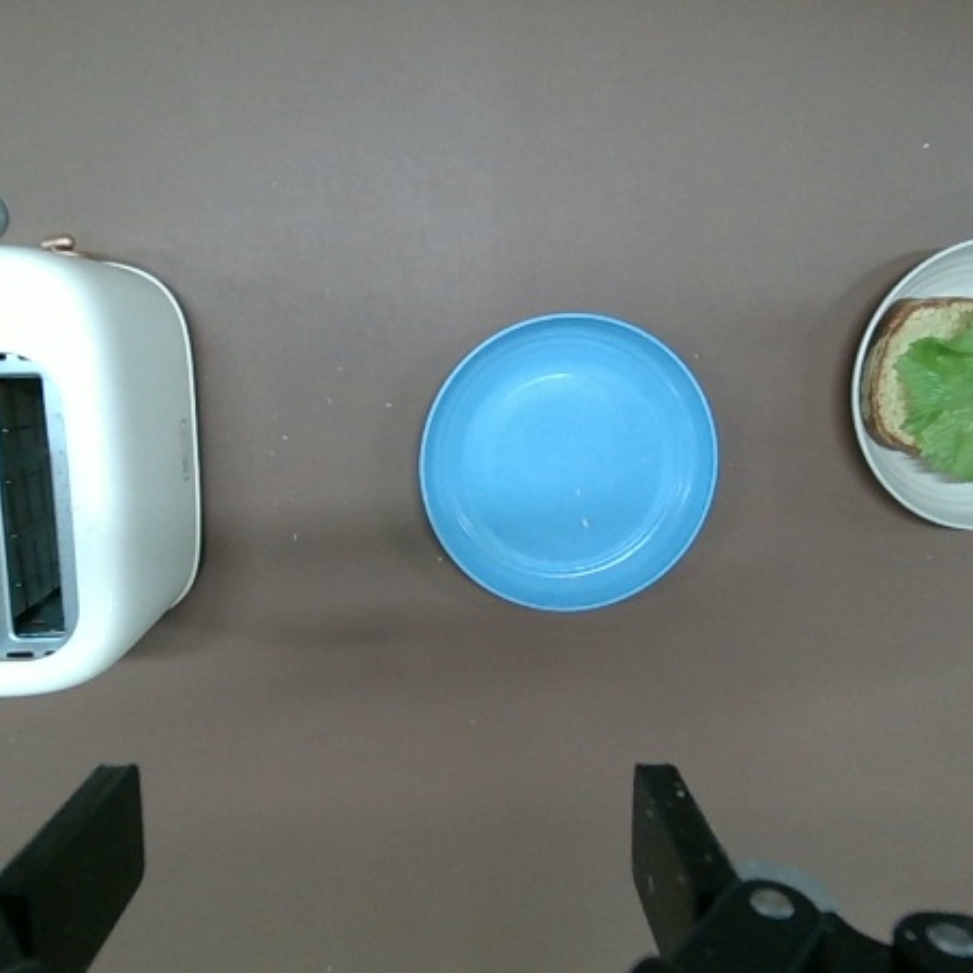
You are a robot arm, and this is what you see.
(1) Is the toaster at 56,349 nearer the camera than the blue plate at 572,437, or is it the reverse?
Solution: the toaster
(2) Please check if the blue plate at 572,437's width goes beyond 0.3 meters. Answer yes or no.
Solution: no
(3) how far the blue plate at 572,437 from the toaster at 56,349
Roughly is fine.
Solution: 32 centimeters
